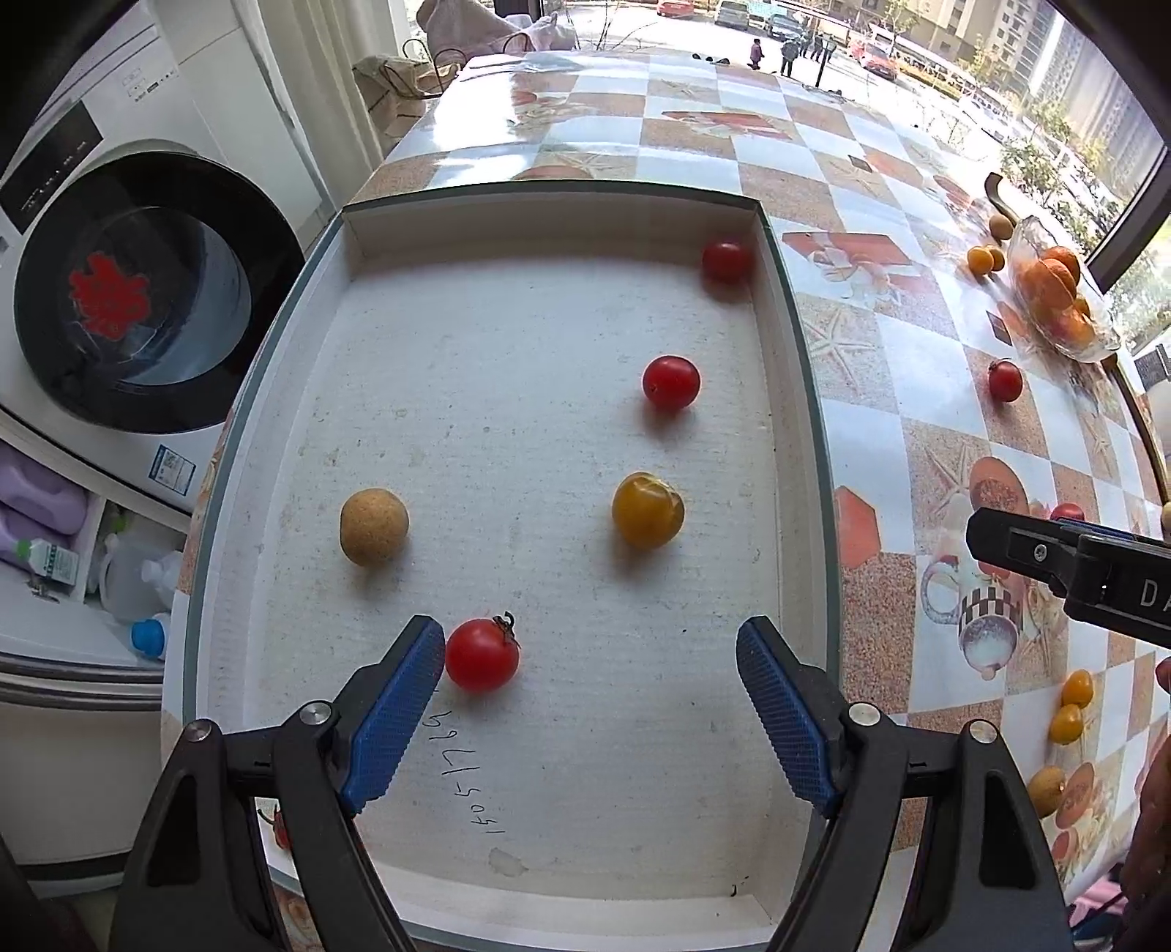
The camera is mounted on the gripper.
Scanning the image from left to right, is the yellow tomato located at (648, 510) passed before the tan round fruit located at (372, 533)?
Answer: no
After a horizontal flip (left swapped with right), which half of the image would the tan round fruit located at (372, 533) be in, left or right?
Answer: right
